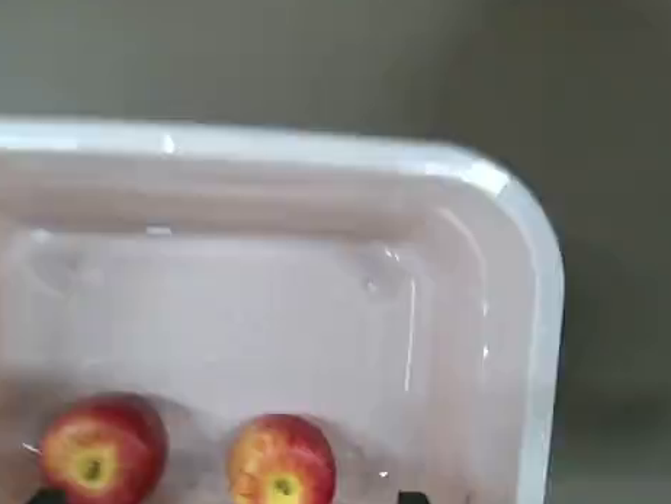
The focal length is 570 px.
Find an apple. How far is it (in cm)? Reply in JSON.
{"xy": [281, 462], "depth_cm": 32.5}
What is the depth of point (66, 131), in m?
0.237
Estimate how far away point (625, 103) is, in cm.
36.5
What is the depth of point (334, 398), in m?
0.384
